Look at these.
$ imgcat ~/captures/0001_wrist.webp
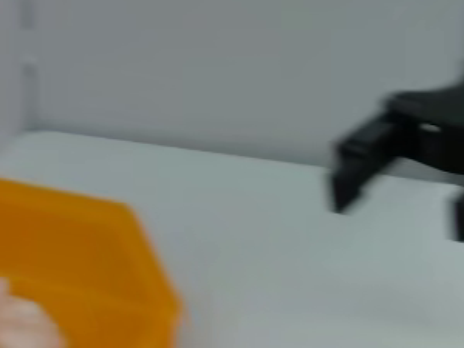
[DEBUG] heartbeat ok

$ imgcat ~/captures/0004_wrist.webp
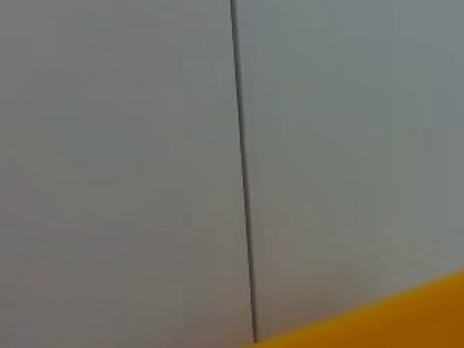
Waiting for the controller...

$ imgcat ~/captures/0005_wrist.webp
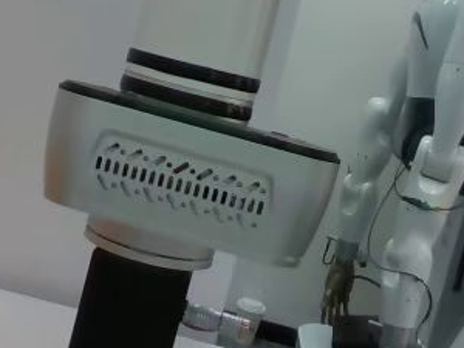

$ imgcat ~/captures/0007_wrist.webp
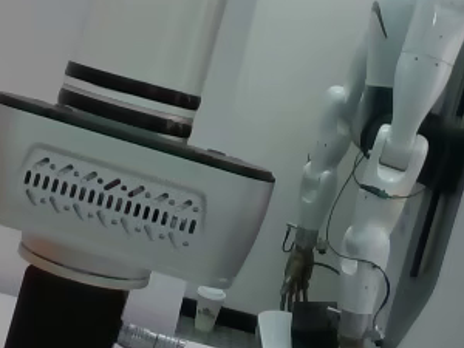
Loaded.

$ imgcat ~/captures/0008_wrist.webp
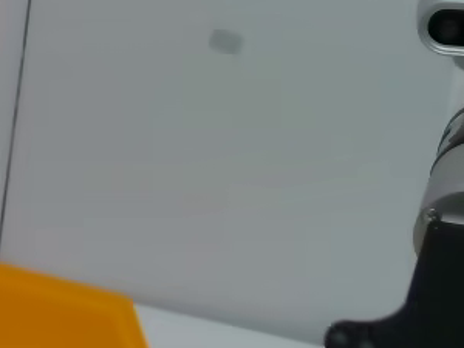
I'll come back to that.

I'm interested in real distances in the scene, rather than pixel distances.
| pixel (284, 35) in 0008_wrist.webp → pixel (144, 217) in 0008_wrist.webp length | 0.22 meters |
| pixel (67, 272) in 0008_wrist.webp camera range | 0.93 meters |
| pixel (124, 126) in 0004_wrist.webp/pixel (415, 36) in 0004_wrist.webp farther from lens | Pixel (415, 36) in 0004_wrist.webp |
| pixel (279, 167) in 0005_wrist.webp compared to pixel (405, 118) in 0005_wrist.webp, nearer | Pixel (279, 167) in 0005_wrist.webp |
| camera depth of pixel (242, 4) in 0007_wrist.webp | 0.75 meters |
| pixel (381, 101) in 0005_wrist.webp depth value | 2.42 meters |
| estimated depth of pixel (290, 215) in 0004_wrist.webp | 0.45 meters |
